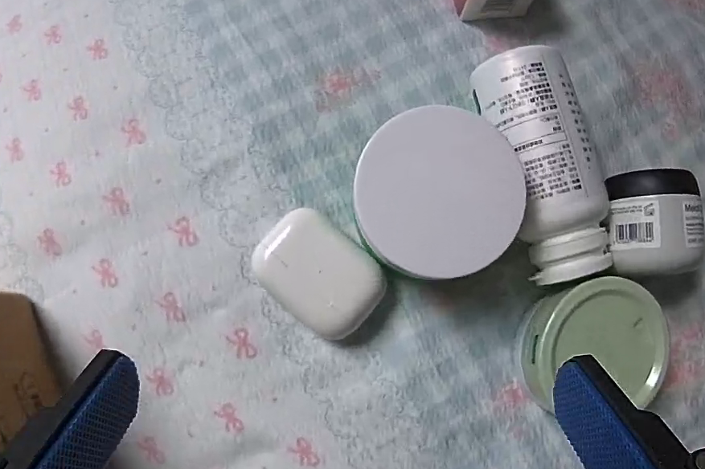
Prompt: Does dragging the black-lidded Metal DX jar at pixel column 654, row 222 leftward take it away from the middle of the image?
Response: no

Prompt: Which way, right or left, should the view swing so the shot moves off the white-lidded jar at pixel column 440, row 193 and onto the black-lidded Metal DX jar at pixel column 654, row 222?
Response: right

